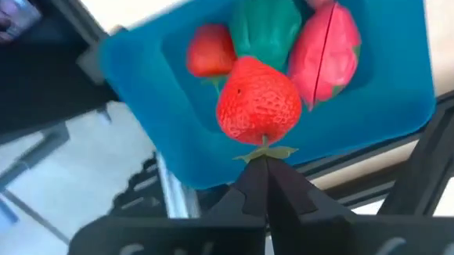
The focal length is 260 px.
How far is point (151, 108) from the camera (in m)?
0.19
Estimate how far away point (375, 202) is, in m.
0.26
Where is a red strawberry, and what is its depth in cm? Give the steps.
Position in the image: (258, 101)
Opposite edges: (241, 142), (277, 70)
Size in the image = √((277 − 241)² + (142 − 70)²) = 80 px
True size ≈ 3.6 cm
Distance from the camera = focal length × true size / size in the image = 260 × 3.6 / 80 = 11.7 cm
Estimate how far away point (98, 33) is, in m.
0.22
